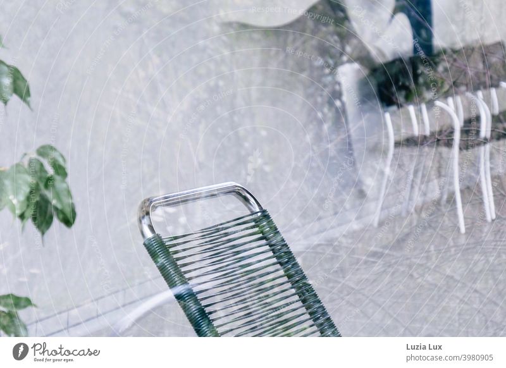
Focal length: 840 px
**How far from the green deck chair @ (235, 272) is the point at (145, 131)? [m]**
0.55 m

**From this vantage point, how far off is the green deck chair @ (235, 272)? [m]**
2.77 m

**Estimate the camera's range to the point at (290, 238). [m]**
2.83 m

